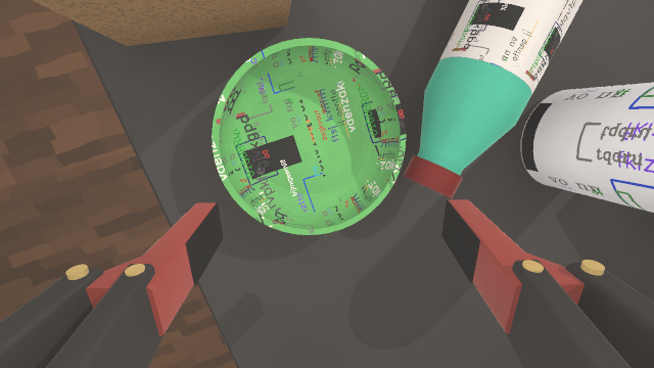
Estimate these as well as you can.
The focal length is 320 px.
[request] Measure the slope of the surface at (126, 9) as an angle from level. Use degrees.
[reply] 90
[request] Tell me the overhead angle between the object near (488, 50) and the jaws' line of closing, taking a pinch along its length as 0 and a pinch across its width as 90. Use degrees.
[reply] 63
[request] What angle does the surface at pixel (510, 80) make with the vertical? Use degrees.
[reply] 87
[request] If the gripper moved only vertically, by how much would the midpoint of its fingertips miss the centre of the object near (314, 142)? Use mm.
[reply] 27
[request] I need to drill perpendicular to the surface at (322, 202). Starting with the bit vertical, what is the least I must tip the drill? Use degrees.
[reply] 35
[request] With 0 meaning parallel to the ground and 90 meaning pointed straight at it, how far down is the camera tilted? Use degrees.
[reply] 74
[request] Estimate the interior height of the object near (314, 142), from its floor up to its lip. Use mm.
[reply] 22
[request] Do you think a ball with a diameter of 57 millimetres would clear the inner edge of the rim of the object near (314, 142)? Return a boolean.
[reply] true
